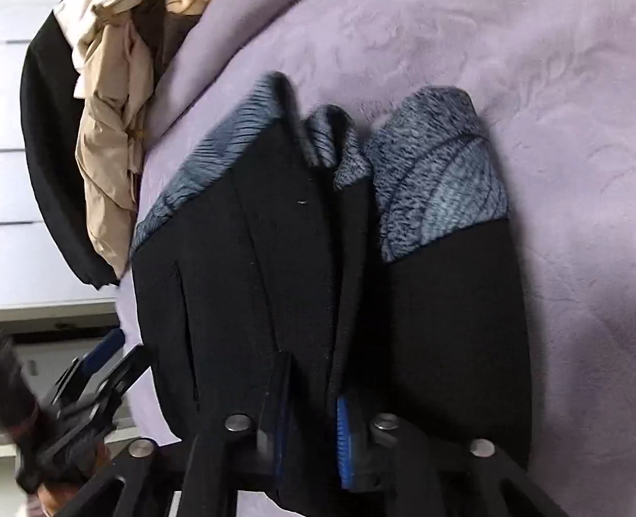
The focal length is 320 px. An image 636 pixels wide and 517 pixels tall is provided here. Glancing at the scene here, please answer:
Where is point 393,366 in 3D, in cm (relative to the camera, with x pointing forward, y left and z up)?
(11.0, -2.8, -4.0)

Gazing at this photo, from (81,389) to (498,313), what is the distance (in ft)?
1.153

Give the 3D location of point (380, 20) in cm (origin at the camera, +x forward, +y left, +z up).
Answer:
(13.1, -3.4, 12.8)

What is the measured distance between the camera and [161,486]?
57 mm

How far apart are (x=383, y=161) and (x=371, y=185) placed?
1.1 cm

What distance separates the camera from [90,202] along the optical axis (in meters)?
0.418

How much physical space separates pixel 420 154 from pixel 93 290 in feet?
5.373

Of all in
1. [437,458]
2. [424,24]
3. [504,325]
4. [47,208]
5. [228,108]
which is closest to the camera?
[437,458]

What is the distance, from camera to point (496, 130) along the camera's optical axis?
112 mm

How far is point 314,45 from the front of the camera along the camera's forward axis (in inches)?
6.57

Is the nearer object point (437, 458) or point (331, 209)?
point (437, 458)

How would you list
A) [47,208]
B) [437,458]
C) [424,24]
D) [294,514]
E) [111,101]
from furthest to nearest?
[47,208], [111,101], [294,514], [424,24], [437,458]

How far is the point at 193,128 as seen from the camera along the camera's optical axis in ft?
1.027

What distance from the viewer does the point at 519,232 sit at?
108mm

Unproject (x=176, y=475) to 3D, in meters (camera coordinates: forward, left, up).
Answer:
(0.060, 0.036, -0.054)

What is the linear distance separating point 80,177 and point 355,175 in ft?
1.761

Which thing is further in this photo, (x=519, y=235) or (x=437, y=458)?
(x=519, y=235)

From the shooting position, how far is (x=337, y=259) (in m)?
0.118

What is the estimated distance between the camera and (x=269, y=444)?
7.0 centimetres

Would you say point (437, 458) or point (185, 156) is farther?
point (185, 156)

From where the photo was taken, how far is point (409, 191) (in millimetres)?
109

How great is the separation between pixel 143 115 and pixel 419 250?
1.553 ft

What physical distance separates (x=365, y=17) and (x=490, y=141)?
99 millimetres
